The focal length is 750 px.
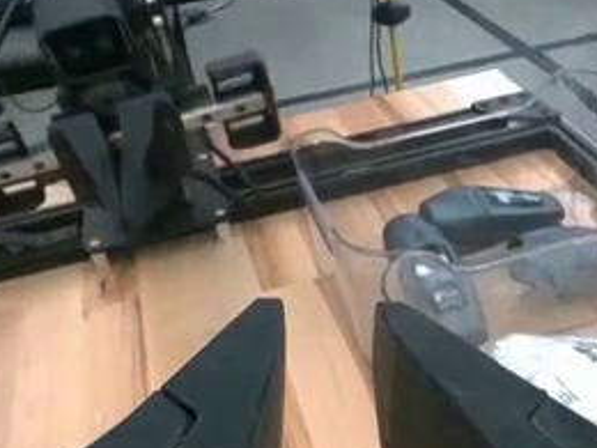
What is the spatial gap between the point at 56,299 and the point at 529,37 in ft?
9.62

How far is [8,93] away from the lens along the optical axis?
93.5 cm

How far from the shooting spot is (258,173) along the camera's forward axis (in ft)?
2.25

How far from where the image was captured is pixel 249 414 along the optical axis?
7.1cm

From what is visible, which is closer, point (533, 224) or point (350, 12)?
point (533, 224)

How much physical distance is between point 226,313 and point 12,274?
0.668 ft

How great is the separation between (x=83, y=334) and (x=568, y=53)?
110.62 inches

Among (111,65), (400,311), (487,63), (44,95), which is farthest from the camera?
(487,63)

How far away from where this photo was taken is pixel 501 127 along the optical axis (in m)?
0.70

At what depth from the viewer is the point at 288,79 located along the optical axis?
3.06 metres

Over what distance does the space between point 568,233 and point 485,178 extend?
0.13m

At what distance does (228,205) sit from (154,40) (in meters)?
0.22

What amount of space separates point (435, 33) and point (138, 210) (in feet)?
10.32

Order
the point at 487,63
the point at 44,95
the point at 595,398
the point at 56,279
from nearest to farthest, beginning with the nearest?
the point at 595,398, the point at 56,279, the point at 44,95, the point at 487,63

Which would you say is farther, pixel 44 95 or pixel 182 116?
pixel 44 95

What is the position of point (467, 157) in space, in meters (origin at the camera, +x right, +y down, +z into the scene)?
(0.153, -0.061, 0.679)

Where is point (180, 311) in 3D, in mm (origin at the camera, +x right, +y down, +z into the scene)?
(-90, 66, 563)

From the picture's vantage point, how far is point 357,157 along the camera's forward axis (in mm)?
682

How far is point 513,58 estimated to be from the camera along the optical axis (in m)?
3.00

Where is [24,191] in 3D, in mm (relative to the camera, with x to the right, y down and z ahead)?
(-168, -20, 448)

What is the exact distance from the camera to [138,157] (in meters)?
0.39

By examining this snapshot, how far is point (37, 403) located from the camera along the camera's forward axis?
19.69 inches

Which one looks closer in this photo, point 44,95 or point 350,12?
point 44,95
